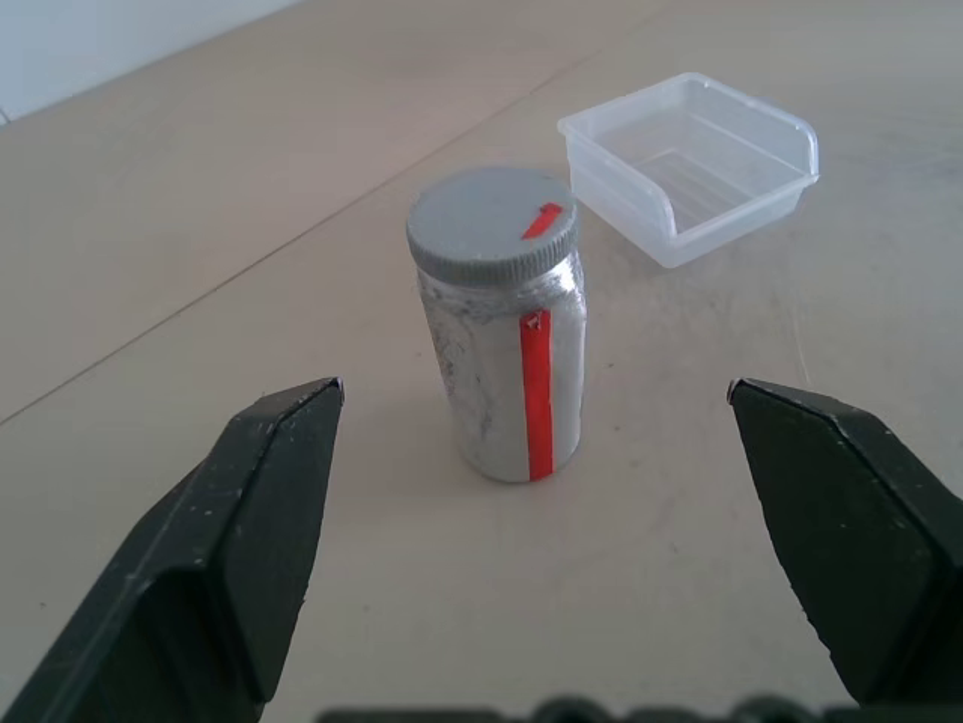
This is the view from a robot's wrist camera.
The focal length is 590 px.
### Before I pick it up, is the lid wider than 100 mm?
no

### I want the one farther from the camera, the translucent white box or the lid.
It's the translucent white box.

